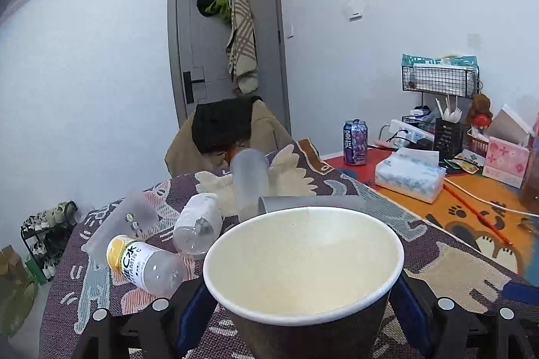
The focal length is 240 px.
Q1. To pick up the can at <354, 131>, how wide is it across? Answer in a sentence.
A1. The real-world width of the can at <354, 131> is close to 2.5 inches.

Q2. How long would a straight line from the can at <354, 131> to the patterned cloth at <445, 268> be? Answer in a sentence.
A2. The distance of the can at <354, 131> from the patterned cloth at <445, 268> is about 15.8 inches.

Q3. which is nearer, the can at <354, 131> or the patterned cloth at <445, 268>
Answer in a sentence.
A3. Between the patterned cloth at <445, 268> and the can at <354, 131>, the nearer to the camera turns out to be the patterned cloth.

